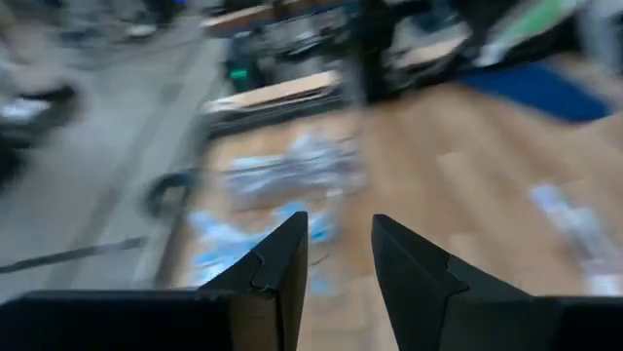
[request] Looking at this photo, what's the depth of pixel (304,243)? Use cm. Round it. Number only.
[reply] 9
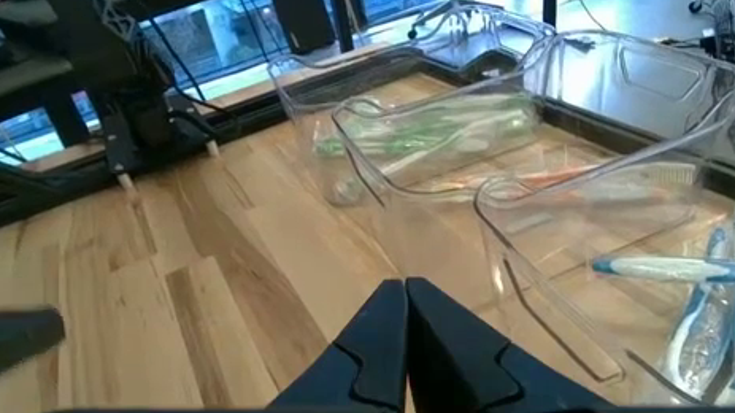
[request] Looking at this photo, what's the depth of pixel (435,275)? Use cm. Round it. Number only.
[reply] 38
